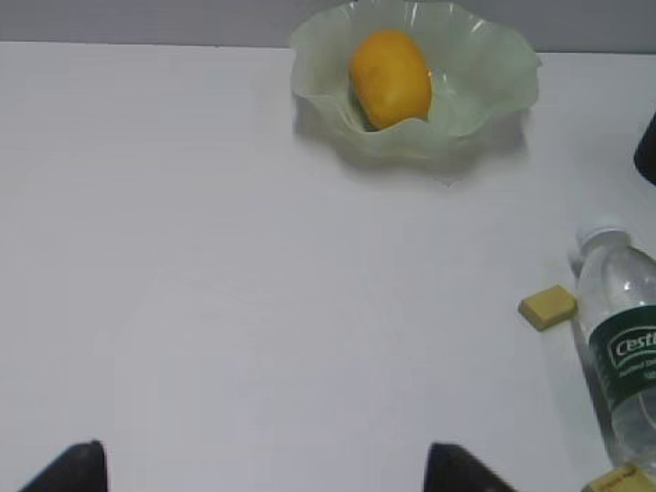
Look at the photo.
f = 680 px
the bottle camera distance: 15.2 inches
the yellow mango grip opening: 2.4 inches
